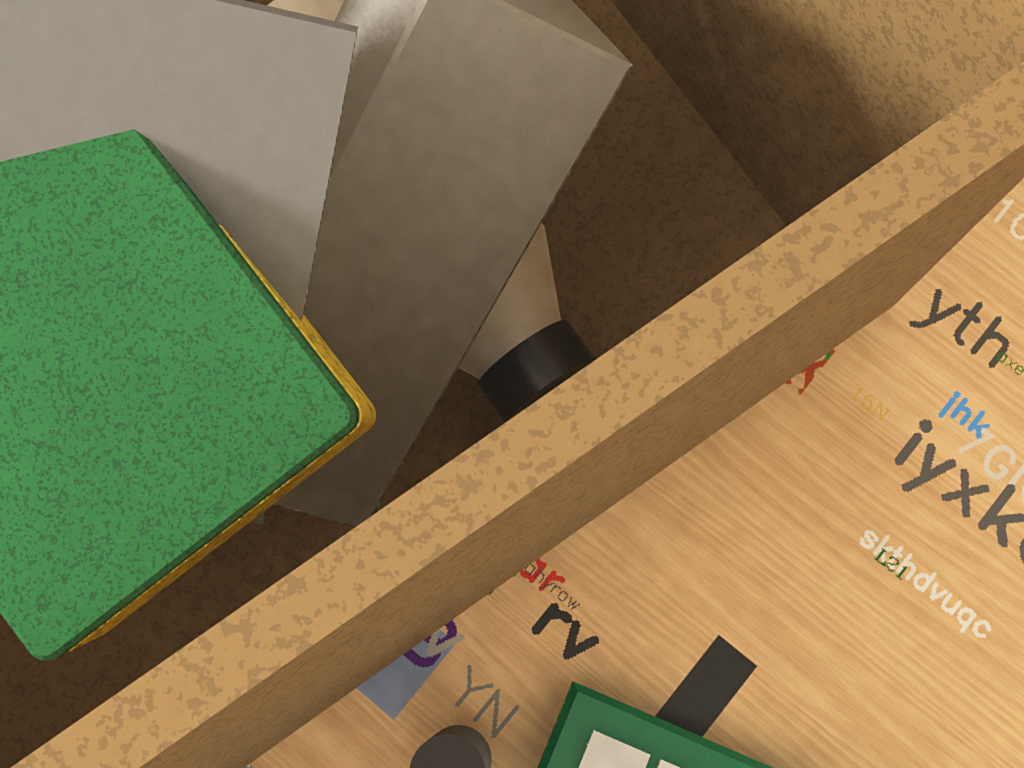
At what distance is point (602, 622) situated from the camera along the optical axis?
0.39 m

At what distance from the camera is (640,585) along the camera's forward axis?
39.4 centimetres

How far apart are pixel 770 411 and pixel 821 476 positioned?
0.076ft

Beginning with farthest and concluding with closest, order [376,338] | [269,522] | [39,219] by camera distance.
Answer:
[269,522]
[376,338]
[39,219]

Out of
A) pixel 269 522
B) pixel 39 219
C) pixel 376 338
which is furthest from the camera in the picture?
pixel 269 522

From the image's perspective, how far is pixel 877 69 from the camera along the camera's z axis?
302 mm

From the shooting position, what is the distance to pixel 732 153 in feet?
1.35

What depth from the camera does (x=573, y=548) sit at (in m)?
0.40

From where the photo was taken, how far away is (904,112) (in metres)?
0.30

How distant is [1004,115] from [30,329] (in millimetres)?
172

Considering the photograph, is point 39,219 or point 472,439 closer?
point 39,219

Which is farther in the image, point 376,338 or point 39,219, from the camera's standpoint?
point 376,338

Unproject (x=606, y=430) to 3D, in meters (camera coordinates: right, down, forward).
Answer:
(0.015, 0.008, 0.230)

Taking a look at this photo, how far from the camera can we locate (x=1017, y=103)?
0.787ft

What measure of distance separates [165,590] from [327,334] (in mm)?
120

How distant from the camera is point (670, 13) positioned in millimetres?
388

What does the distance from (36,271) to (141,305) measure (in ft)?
0.06

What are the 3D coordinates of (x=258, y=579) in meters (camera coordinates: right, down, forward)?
(-0.070, 0.054, 0.392)

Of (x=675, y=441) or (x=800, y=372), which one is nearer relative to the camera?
(x=675, y=441)

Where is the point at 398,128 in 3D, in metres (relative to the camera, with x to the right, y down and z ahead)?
(-0.023, -0.052, 0.289)

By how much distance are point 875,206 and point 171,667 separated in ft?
0.45

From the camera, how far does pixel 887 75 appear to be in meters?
0.30

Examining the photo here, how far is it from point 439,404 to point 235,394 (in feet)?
0.52
